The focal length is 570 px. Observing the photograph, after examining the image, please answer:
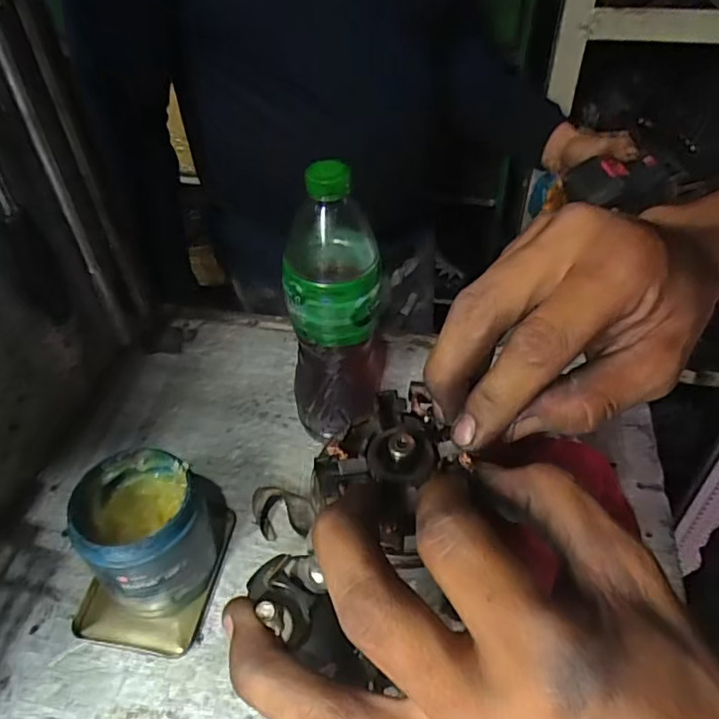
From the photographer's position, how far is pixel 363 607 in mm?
154

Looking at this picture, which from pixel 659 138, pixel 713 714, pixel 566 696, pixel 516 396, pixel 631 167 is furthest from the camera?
pixel 659 138

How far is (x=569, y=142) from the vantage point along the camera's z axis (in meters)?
0.723

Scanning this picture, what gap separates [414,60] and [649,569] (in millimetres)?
662

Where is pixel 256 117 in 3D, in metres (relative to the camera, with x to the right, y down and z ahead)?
(-0.138, -0.324, 0.774)

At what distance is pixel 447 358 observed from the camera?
0.218m

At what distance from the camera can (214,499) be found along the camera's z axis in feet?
1.691

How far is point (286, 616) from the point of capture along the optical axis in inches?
7.57

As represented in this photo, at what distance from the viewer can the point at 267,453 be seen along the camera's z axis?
21.94 inches

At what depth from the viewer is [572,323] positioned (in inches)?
7.90

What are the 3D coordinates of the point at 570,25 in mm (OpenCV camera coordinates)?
(286, -452, 785)

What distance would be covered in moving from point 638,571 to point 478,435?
68mm

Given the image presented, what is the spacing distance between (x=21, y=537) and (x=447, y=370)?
0.461 meters

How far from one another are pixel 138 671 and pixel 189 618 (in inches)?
1.93

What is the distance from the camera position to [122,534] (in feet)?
1.419

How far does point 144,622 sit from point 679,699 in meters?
0.409

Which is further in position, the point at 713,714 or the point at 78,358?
the point at 78,358

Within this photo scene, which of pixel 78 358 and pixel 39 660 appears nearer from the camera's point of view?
pixel 39 660

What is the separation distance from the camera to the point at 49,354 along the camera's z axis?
1.794 feet

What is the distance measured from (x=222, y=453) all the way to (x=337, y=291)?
232 millimetres

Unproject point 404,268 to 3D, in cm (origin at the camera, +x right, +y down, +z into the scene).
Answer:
(7.0, -14.0, 88.8)

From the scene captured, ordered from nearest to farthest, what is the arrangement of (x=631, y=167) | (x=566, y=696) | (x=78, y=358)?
(x=566, y=696)
(x=78, y=358)
(x=631, y=167)
